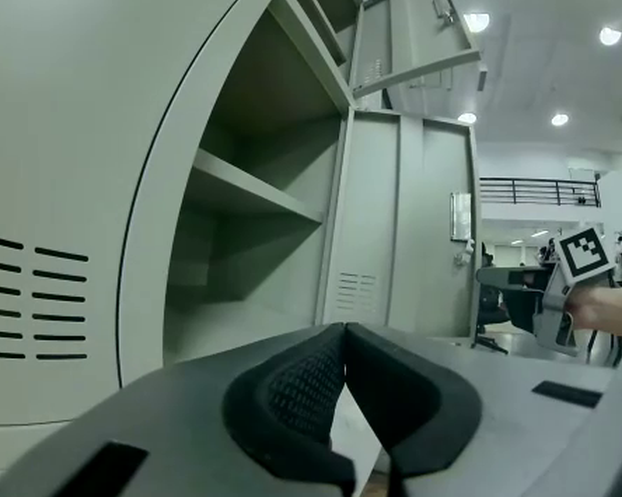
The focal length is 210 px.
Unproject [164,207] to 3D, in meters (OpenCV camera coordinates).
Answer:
(-0.095, -0.024, 0.125)

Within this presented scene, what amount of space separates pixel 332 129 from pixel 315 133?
0.147 ft

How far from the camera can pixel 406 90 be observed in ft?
13.085

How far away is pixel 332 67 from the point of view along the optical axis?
10.81 inches

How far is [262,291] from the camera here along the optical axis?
1.576ft

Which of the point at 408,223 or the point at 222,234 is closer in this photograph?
the point at 408,223

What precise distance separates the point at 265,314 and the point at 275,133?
0.444 metres

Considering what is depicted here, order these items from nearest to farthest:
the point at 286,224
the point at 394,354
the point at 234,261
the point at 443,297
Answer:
the point at 394,354, the point at 443,297, the point at 286,224, the point at 234,261

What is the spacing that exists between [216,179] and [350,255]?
23.6cm

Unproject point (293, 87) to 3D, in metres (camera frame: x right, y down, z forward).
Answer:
(-0.041, -0.291, 0.323)

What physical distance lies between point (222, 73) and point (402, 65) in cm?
33.7

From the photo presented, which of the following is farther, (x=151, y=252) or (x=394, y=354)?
(x=151, y=252)

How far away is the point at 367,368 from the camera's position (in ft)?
0.295

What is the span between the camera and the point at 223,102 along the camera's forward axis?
15.37 inches

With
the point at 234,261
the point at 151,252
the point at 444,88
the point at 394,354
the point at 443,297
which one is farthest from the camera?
the point at 444,88

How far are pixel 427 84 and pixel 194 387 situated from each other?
6.175 metres

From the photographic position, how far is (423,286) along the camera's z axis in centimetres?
32.5

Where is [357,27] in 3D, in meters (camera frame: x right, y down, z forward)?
(0.103, -0.580, 0.372)

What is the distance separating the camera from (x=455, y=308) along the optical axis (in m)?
0.309

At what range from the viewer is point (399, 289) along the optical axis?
0.327 metres

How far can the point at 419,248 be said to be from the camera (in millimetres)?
327

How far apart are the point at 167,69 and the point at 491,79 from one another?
636.2 centimetres

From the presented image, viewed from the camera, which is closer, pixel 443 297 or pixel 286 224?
pixel 443 297
